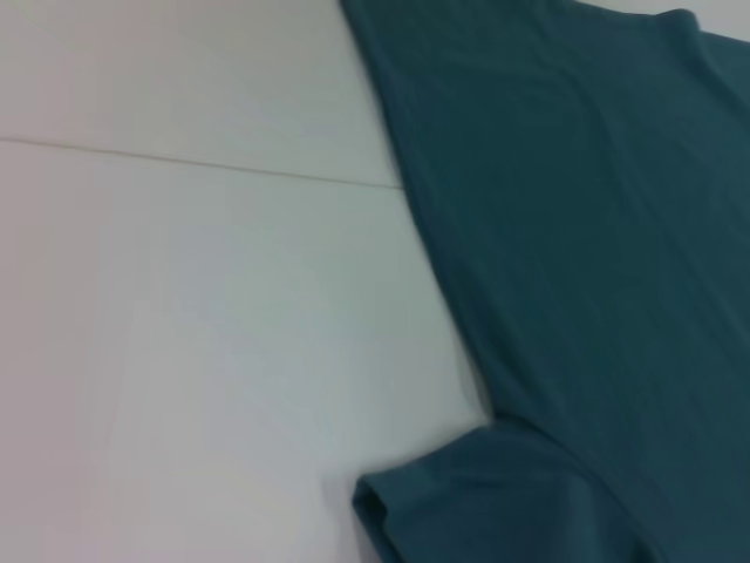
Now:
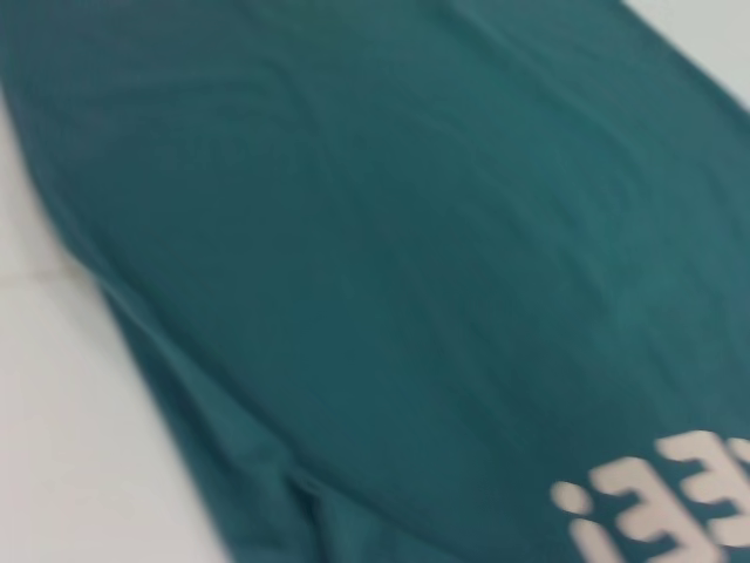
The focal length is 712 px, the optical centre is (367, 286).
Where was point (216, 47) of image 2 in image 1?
[510, 39]
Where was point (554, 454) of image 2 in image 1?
out of view
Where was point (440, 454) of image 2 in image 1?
[737, 415]
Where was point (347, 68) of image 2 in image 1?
[617, 84]
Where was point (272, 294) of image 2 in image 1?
[582, 250]
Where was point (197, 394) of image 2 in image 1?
[535, 310]
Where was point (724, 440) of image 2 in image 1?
out of view
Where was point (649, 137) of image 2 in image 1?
out of view
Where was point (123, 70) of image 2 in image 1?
[441, 38]
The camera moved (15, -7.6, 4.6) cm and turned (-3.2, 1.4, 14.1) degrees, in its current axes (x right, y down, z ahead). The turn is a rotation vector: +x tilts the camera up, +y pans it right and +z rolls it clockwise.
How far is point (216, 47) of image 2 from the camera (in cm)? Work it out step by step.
In image 1: (510, 39)
Lens distortion: small
Corrected for the turn = (510, 39) rotated by (3.2, -1.4, -14.1) degrees = (425, -31)
Shift in x = 425 - 216 = 209 px
Pixels from centre = 425 - 367 = 58 px
Depth = (focal length × move right - pixels from centre × move ahead) / shift = (712 × 15 - 58 × 4.6) / 209 = (10680 - 266.8) / 209 = 10413.2 / 209 = 49.8 cm
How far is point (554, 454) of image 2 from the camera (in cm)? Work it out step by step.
In image 1: out of view, so can't triangulate
Estimated depth ≈ 32.5 cm
